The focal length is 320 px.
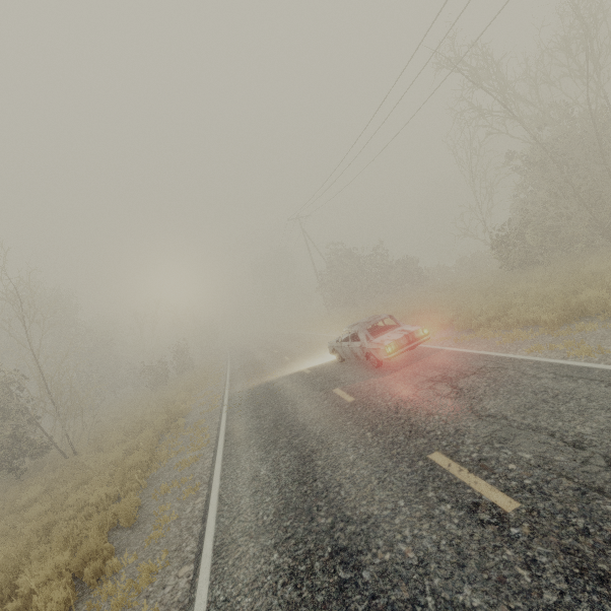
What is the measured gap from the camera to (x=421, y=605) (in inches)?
112

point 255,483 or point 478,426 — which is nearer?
point 478,426

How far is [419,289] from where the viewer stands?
26035 millimetres

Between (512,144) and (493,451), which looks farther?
(512,144)

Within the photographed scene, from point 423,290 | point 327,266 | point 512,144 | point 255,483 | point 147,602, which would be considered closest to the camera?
point 147,602

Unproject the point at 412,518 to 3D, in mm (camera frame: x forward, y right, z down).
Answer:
(3843, 1284, 2550)

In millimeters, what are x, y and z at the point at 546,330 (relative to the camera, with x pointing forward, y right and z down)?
(8580, 6412, 673)

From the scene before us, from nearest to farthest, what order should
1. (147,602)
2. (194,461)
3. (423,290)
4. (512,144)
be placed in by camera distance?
1. (147,602)
2. (194,461)
3. (423,290)
4. (512,144)

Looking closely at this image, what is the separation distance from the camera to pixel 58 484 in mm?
11114

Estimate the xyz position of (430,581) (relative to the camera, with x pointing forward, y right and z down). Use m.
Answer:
(3.03, 1.19, 2.61)

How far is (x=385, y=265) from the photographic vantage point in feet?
110

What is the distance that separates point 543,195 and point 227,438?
18.4 metres

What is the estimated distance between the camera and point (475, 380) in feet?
22.6

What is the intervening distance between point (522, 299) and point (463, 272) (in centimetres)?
1806

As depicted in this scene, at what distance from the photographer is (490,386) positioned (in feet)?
20.9

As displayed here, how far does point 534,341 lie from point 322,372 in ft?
22.2

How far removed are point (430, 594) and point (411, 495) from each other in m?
1.32

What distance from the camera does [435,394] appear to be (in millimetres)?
6869

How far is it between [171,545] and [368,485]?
12.3ft

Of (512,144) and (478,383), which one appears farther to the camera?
(512,144)

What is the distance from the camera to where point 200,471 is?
826 centimetres

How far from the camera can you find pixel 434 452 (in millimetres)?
4905

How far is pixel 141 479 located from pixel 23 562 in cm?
280
